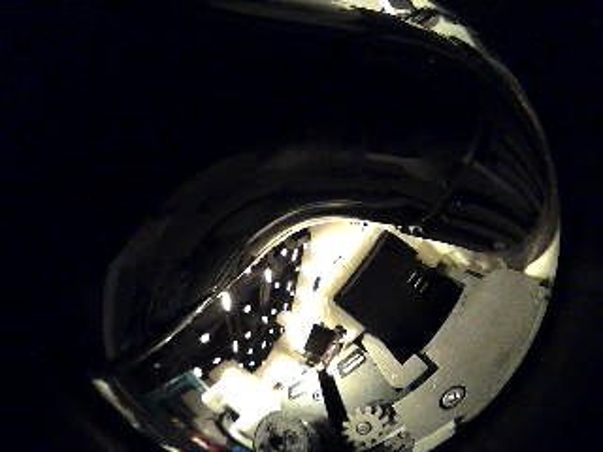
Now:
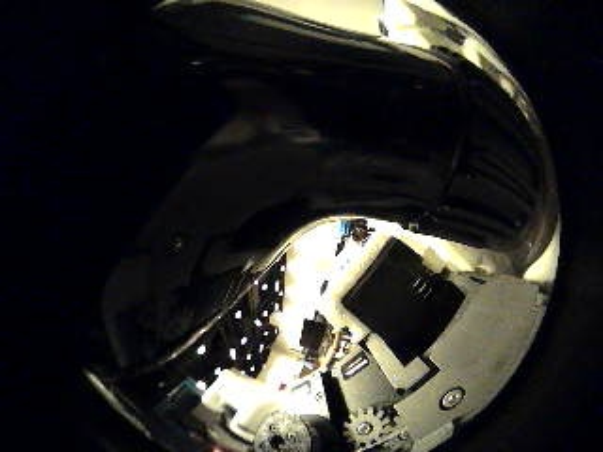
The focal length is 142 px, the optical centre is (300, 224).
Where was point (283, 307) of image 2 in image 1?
[292, 308]
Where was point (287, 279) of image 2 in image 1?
[300, 281]
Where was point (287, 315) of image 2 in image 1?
[295, 316]
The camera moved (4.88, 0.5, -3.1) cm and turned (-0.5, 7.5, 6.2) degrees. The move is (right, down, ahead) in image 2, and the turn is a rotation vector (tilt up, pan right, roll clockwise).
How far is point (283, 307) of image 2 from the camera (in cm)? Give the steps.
Same point in image 1: (292, 308)
Lens distortion: too large to triangulate
Estimated depth ≈ 497.0 cm
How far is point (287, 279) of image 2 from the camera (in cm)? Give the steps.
Same point in image 1: (300, 281)
Lens distortion: small
Without the rotation = (300, 281) rotated by (0.5, -7.5, -6.2) degrees = (288, 281)
Parallax in y = 281 - 279 = 2 px, too small to triangulate
Estimated depth ≈ 520.4 cm
